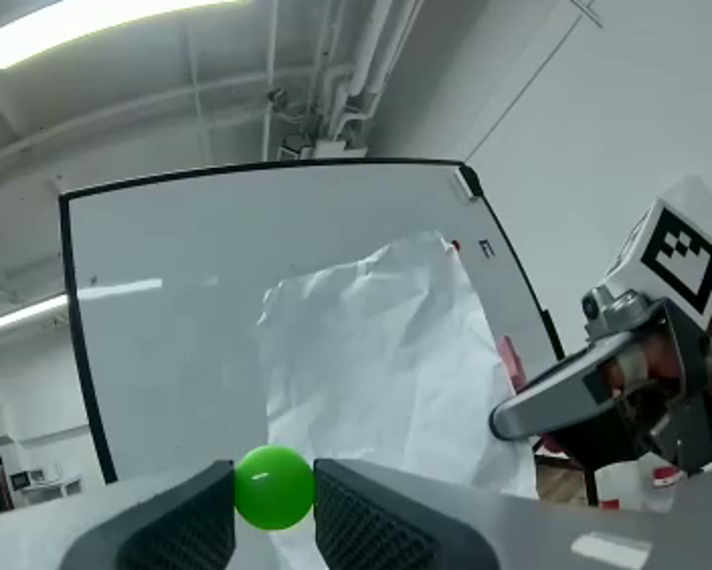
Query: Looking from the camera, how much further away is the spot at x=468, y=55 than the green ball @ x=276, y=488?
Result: 5.6ft.
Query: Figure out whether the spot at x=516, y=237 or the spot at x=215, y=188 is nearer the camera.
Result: The spot at x=215, y=188.
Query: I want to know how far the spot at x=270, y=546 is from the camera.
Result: 1.3ft.
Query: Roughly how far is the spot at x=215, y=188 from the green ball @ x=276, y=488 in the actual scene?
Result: 2.2ft.
